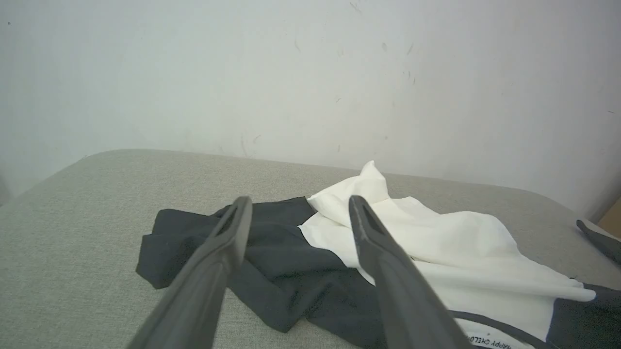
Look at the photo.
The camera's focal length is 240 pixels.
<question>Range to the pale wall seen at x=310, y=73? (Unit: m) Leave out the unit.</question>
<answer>0.561</answer>
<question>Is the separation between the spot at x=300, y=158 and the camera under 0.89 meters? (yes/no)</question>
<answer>Yes.</answer>
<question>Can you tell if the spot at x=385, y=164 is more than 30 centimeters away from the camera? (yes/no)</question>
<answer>Yes.</answer>
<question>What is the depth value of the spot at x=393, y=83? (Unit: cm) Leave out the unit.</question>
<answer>58.3</answer>
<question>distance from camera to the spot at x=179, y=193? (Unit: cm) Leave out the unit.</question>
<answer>34.4</answer>
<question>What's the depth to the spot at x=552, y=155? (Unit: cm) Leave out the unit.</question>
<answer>70.6</answer>
